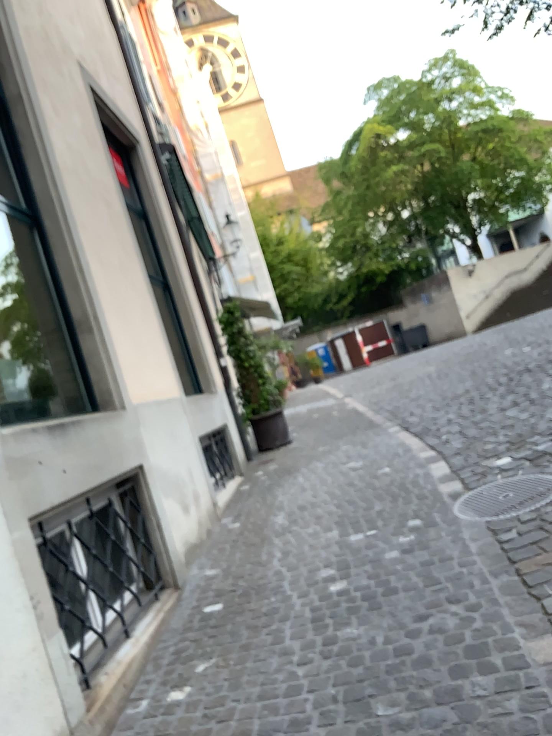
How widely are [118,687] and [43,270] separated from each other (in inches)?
105

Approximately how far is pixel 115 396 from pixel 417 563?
2149 millimetres

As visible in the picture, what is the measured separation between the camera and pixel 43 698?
232 centimetres

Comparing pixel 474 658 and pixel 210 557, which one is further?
pixel 210 557

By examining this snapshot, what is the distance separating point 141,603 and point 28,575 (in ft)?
4.34

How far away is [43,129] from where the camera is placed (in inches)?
168

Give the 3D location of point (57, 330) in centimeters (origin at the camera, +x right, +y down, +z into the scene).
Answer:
(-151, -24, 429)

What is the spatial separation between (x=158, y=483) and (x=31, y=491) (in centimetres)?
181

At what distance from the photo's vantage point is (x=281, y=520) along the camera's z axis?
4836 mm

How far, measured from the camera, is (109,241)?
193 inches

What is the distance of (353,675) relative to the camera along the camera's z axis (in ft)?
8.25

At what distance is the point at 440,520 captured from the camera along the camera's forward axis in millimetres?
3947

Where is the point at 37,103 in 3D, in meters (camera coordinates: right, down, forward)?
(-1.66, -1.82, 4.31)

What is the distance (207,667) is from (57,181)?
10.4ft

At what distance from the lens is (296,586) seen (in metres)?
3.56

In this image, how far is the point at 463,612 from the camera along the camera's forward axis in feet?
8.99

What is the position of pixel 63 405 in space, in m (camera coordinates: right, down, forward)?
(-1.46, 0.27, 4.25)

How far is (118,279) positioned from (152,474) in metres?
1.57

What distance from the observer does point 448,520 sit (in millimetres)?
3910
